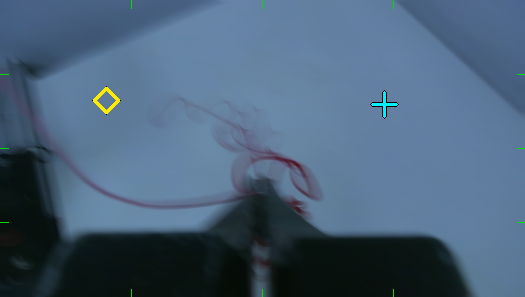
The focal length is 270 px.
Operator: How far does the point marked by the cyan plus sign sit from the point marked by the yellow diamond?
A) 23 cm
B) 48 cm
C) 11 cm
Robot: B
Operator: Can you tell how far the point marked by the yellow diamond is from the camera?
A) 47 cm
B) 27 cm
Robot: A
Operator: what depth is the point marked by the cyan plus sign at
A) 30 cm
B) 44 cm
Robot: B
